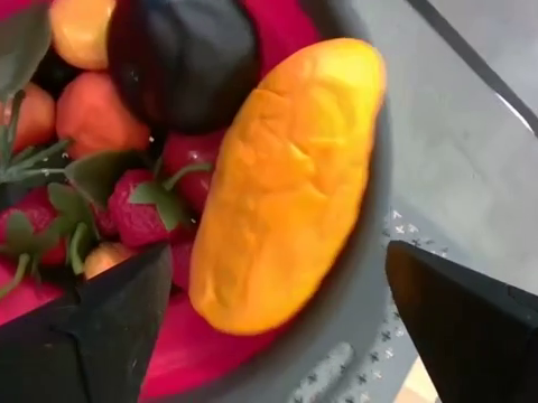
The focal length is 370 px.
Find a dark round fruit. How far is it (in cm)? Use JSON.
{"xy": [184, 56], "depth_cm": 12.2}
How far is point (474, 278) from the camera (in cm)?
8.0
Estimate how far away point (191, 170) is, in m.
0.149
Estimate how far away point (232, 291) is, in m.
0.132
